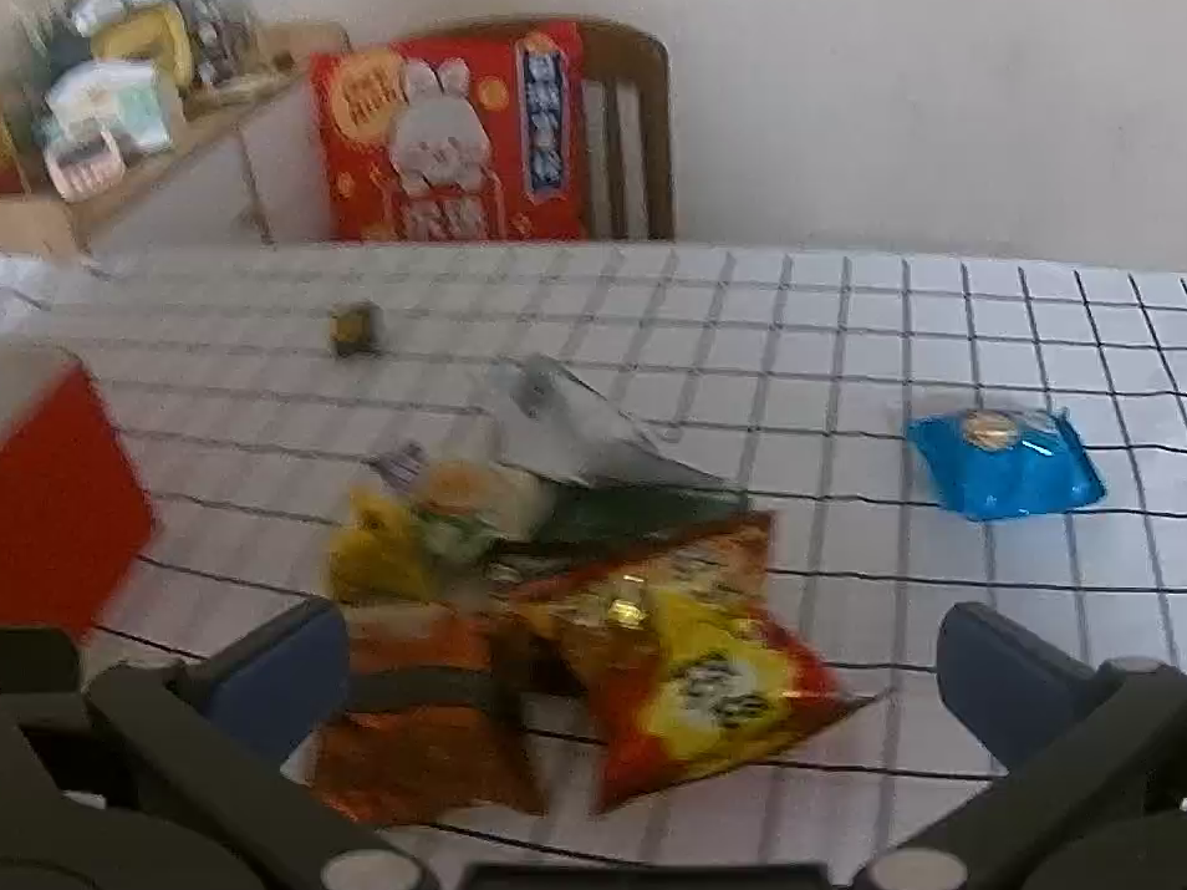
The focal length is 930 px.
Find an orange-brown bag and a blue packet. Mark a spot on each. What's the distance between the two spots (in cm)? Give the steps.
Orange-brown bag: at (419, 728), depth ≈ 28.3 cm
Blue packet: at (1004, 463), depth ≈ 41.6 cm
Offset in the image plane ≈ 25.3 cm
Depth offset = 41.6 - 28.3 = 13.3 cm
Total distance = sqrt(offset in the image plane^2 + depth offset^2) = sqrt(25.3^2 + 13.3^2) = 28.6 cm
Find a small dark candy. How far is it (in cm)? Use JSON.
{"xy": [353, 330], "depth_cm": 55.1}
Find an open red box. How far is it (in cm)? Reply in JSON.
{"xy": [9, 517], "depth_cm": 33.1}
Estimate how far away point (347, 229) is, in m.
1.164
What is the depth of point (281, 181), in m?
1.065
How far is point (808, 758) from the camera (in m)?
0.333
